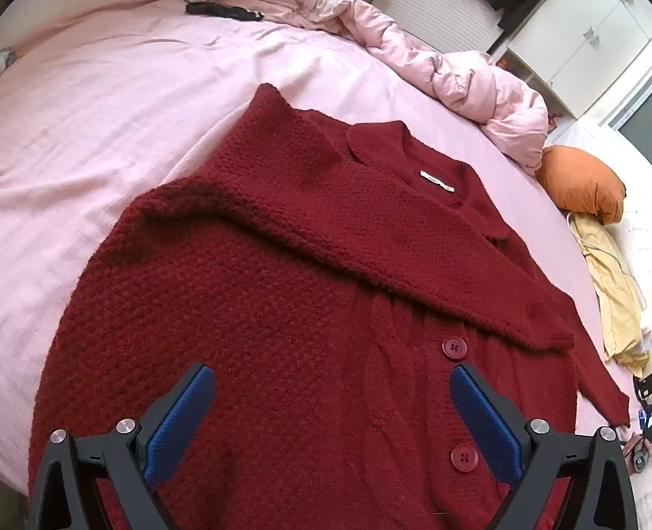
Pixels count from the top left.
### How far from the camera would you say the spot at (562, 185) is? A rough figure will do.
About 0.67 metres.

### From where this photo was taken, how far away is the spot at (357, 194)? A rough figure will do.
About 0.26 metres.

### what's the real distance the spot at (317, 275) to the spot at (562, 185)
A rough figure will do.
About 0.96 metres.

